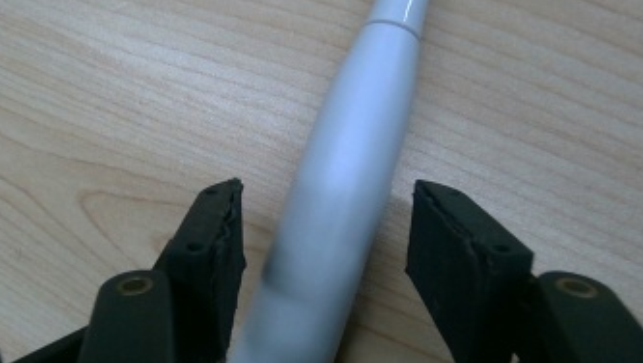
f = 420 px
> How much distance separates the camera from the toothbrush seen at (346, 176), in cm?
It's roughly 10.6 cm from the lens.
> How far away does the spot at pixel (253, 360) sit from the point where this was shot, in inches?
3.9 in or so.
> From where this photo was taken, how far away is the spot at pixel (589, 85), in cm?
The depth is 12.6 cm.
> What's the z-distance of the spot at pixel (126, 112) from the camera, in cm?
The spot at pixel (126, 112) sits about 13.1 cm away.
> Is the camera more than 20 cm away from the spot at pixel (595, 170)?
No
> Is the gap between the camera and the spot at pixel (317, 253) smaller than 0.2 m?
Yes
